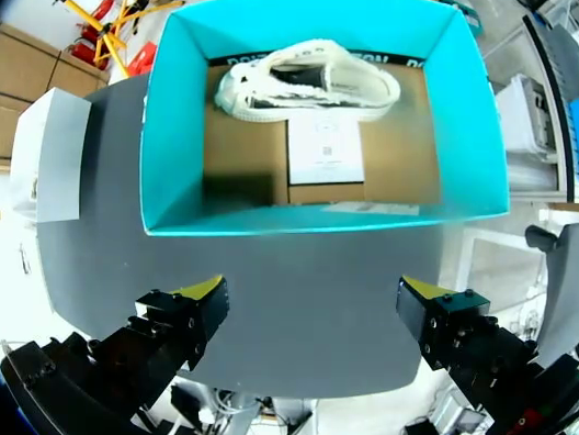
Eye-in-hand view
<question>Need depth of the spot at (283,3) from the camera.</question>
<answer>20.2 centimetres</answer>
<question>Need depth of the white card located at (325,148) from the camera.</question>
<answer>33.9 centimetres</answer>
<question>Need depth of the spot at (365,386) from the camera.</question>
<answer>37.1 centimetres</answer>
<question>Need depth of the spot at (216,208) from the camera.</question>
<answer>35.9 centimetres</answer>
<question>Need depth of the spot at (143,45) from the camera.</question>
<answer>97.6 centimetres</answer>
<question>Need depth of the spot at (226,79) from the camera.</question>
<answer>28.9 centimetres</answer>
